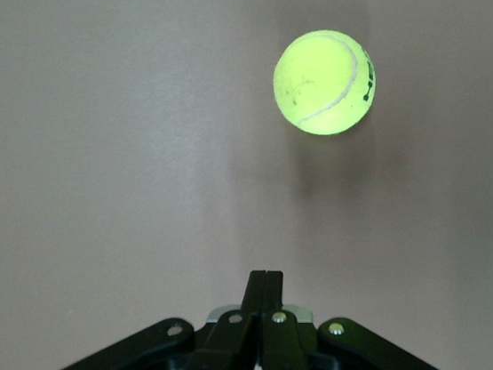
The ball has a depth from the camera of 20.0 cm.
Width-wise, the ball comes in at 6.3 cm.
